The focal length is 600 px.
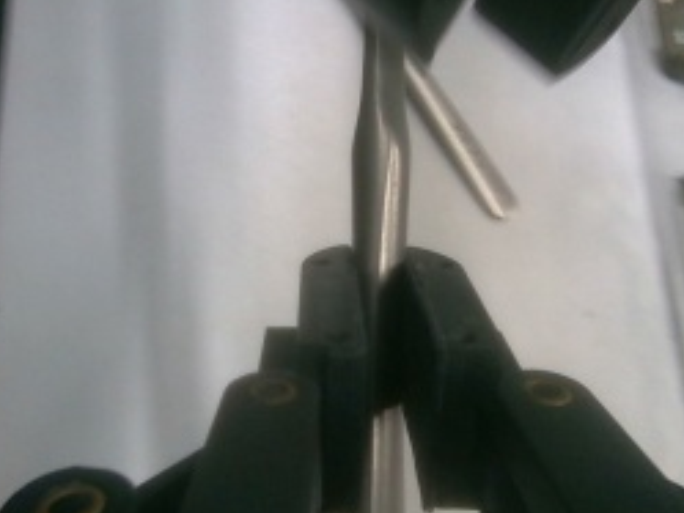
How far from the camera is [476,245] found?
205 mm

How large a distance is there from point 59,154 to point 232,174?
4.6 centimetres

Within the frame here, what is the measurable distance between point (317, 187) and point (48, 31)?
0.085 meters

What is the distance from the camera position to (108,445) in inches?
5.53

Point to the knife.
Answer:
[377,160]

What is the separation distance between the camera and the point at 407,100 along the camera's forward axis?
0.207 metres

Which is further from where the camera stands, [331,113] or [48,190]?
[331,113]

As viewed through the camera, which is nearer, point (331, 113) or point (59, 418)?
point (59, 418)

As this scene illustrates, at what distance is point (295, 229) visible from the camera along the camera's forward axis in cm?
17.5

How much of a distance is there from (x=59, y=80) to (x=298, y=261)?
0.080 m

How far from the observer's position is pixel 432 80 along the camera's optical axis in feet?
0.696

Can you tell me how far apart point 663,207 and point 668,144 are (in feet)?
0.107

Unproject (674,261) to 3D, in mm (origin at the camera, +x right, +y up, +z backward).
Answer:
(137, -2, -250)

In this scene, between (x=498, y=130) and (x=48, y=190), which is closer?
(x=48, y=190)

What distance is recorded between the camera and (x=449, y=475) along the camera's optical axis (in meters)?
0.075

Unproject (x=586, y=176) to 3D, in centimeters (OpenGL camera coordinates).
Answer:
(9.6, 3.1, -23.8)

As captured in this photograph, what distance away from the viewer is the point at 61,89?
15.4cm

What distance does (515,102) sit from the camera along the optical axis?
0.229 metres
